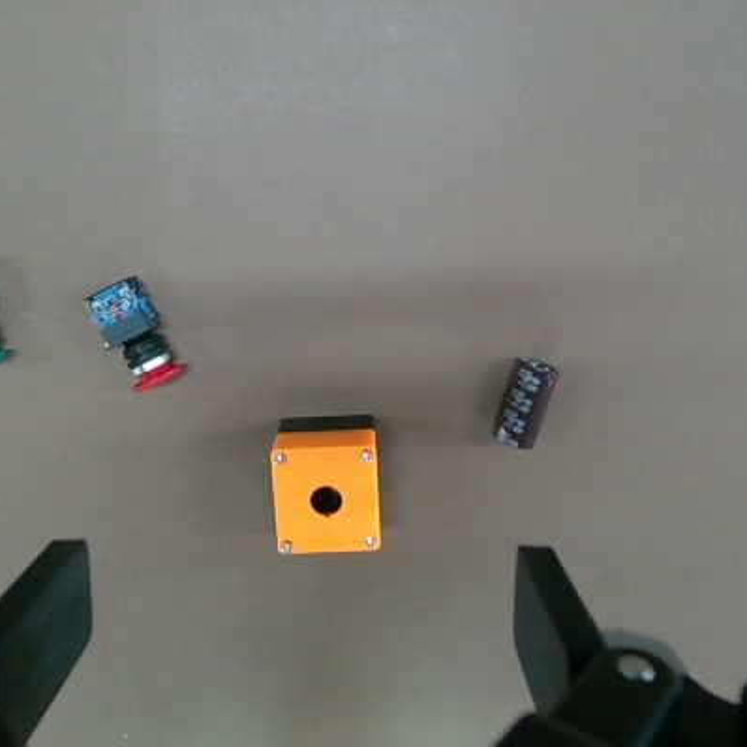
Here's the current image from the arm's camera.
the red button near column 137, row 340 left-right offset = left 0.143 meters
fingertips to the red button near column 137, row 340 along approach axis = 0.358 meters
